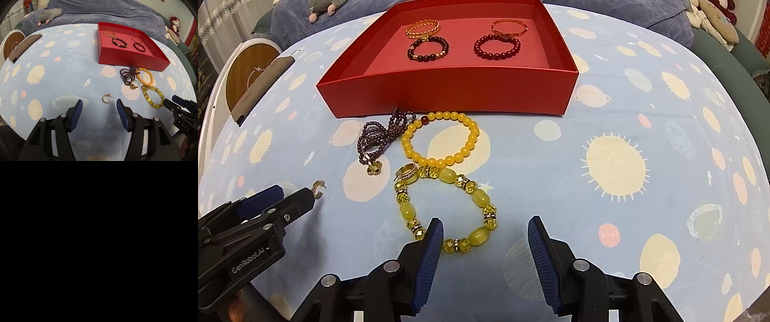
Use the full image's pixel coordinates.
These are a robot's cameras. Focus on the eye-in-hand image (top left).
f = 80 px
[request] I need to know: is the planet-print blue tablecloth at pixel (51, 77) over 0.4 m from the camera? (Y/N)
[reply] N
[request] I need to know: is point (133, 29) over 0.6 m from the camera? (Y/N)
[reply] N
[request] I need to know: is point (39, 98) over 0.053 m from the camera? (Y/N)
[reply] Y
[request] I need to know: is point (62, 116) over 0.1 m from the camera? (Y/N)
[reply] N
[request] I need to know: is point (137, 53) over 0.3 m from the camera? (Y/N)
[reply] N
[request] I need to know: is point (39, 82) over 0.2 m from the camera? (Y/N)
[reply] N
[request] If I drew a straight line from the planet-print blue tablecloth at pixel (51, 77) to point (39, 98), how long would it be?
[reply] 0.058 m
